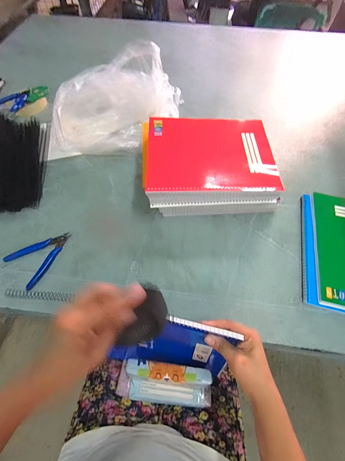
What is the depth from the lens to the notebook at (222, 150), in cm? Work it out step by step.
Edge pixels: (146, 154), (273, 155)
Physical size across the line of sight ~ 25.9 cm
Size in pixels = sqrt((273 - 146)**2 + (155 - 154)**2) = 127 px
Focal length ~ 210 px
Depth = focal length * physical size / size in pixels = 210 * 25.9 / 127 = 42.8 cm
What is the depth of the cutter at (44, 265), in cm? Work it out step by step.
Edge pixels: (3, 262), (70, 235)
Physical size across the line of sight ~ 14.0 cm
Size in pixels = sqrt((70 - 3)**2 + (262 - 235)**2) = 72 px
Depth = focal length * physical size / size in pixels = 210 * 14.0 / 72 = 40.8 cm
